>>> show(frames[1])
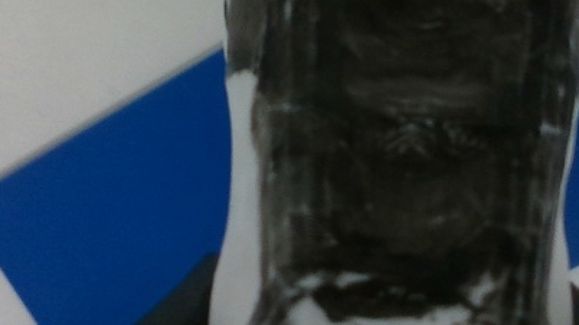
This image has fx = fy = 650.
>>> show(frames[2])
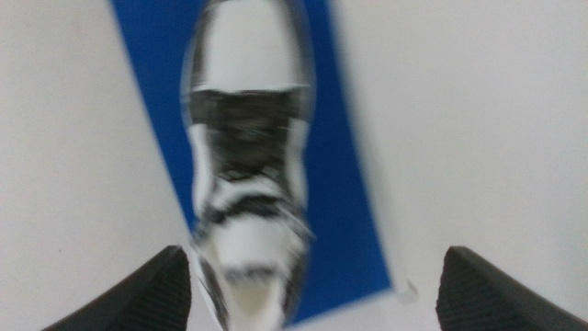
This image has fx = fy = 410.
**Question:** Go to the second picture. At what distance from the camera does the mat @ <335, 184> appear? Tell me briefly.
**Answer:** Around 9.0in.

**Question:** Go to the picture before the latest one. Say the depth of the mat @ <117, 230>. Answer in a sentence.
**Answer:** It's 7.3in away.

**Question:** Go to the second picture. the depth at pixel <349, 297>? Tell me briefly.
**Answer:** Maybe 9.5in.

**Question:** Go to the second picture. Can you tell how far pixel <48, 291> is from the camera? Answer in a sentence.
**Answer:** It's 8.6in away.

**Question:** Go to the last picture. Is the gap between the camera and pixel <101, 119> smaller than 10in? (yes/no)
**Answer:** yes

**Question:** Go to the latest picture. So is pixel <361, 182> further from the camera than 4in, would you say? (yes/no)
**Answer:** yes

